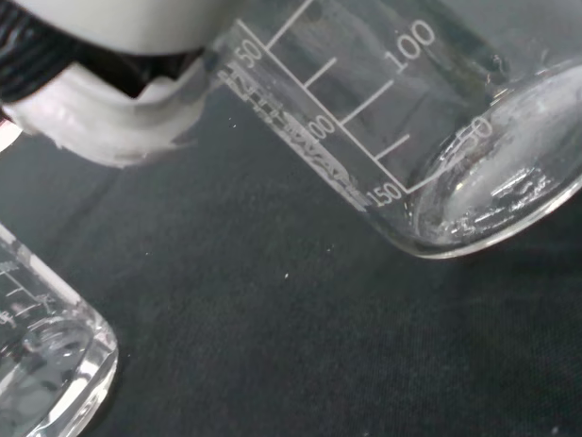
1. Camera-to-pixel 41,153 range, in meters? No need to be exact. Leave out the unit.
0.47
2. Which would the camera see as farther away: pixel 430,376 or pixel 198,210?
pixel 198,210
3. Relative to the camera, is pixel 523,434 nearer than pixel 291,413?
yes
4. What is the depth value of pixel 379,365, in meters? No need to be exact. Leave out the unit.
0.14
5. how far away is pixel 537,356 from the camera in this shot
I need it in meters. No need to be exact. Leave out the unit.
0.12
